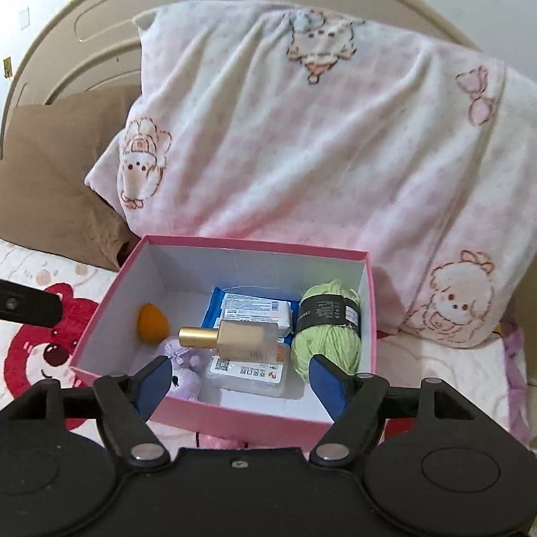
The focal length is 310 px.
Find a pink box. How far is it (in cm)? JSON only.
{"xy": [174, 273], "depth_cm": 44.2}
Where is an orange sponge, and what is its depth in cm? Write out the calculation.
Pixel: (153, 325)
Edge pixels: (140, 309), (161, 340)
Size in the image = sqrt((161 - 140)**2 + (340 - 309)**2) = 37 px
Actual size ~ 5.0 cm
Distance = focal length * actual size / size in the image = 310 * 5.0 / 37 = 41.9 cm
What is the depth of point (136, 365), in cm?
38.7
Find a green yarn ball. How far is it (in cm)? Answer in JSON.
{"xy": [339, 344], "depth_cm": 30.9}
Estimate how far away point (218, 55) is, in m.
0.309
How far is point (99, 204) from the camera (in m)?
0.483
